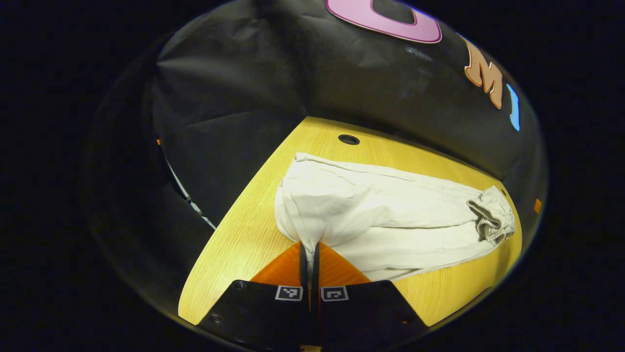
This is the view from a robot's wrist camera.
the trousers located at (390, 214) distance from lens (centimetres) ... 17.5
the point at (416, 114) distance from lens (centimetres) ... 31.4
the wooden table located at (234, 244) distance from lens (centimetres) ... 14.3
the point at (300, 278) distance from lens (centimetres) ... 8.2
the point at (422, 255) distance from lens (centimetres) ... 13.1
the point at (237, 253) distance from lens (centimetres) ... 13.7
